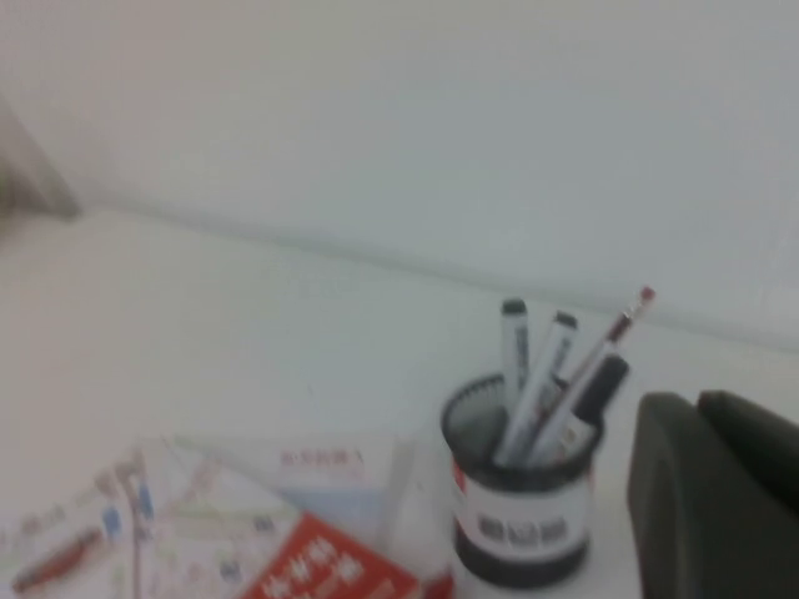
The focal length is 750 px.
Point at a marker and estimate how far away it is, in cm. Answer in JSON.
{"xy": [539, 389], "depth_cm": 41.8}
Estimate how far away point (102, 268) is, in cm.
91.3
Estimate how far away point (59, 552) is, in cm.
51.2
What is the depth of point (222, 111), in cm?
76.9
